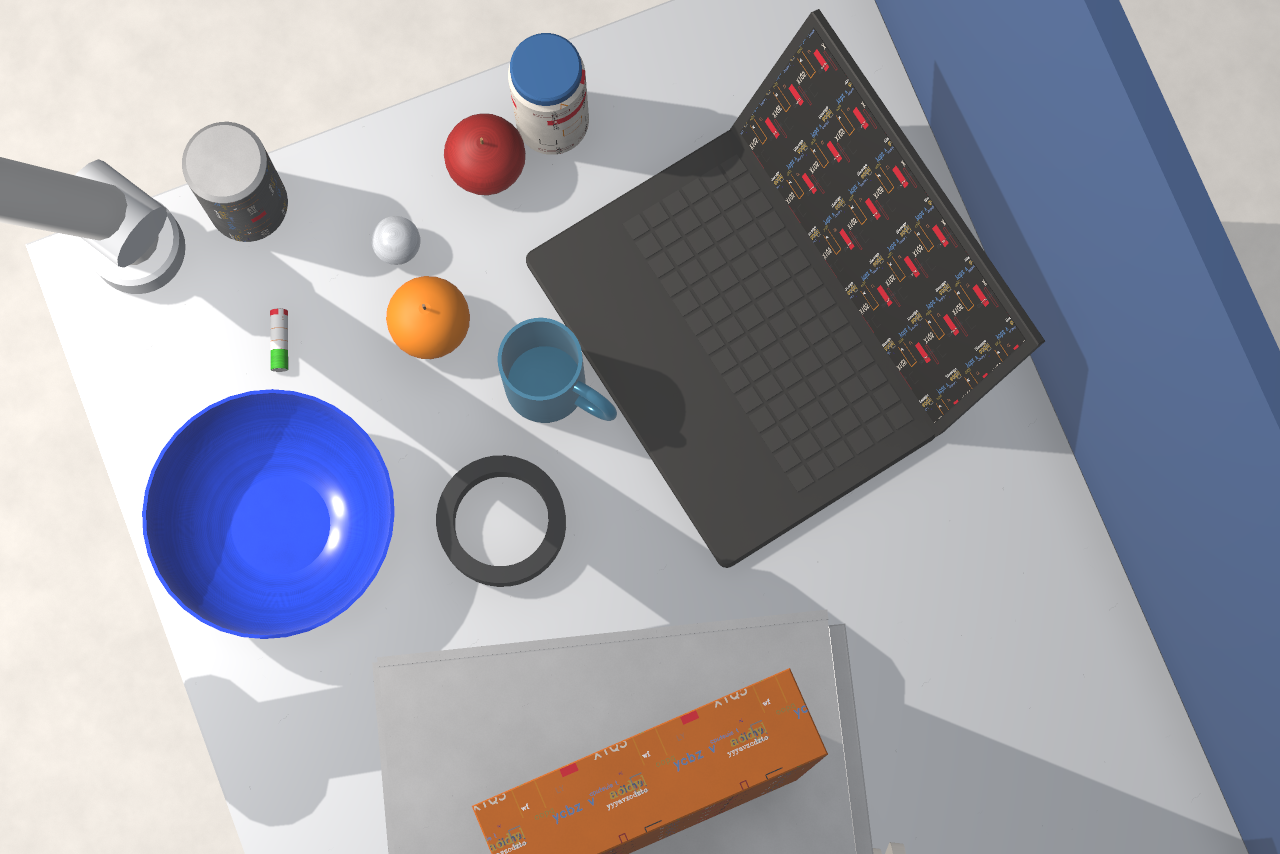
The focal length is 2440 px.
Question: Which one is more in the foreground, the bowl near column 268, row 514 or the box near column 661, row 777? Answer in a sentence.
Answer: The box is closer.

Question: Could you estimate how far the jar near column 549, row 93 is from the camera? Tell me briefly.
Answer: 1.89 metres, roughly.

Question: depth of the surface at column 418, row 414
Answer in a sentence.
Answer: The surface at column 418, row 414 sits about 1.98 metres away.

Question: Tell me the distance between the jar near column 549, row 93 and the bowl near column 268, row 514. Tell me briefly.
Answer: Around 0.41 metres.

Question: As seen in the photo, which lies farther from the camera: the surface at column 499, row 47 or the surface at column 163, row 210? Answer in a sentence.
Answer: The surface at column 499, row 47, it's more distant.

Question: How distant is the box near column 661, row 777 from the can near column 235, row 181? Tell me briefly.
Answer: Roughly 0.78 metres.

